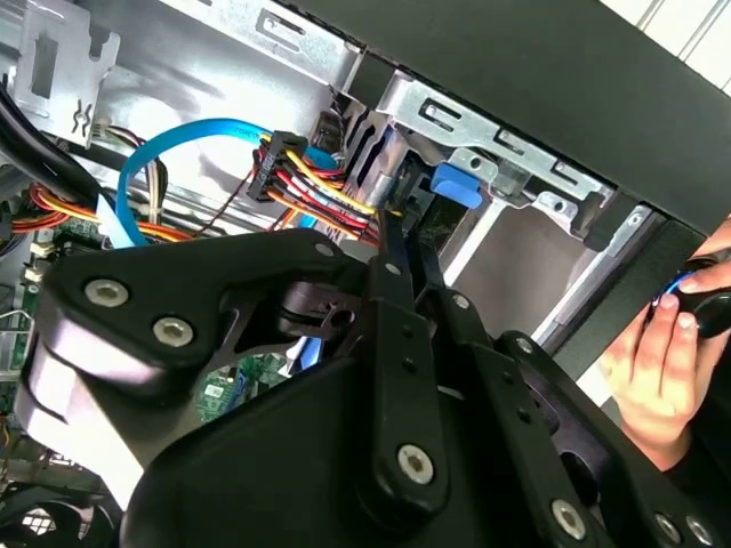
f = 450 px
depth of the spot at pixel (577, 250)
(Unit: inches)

About 7.5 inches

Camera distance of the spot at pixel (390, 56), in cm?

About 11.4 centimetres

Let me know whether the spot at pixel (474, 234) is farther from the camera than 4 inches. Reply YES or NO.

YES

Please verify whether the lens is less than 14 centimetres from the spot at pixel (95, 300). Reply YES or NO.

YES

